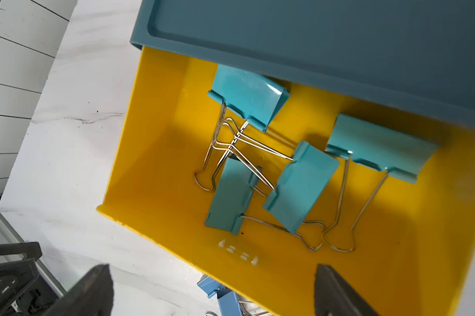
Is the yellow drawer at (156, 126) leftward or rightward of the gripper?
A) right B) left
B
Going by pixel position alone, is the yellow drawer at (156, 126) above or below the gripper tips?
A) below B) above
B
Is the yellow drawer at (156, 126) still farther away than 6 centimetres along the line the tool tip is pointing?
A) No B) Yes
B
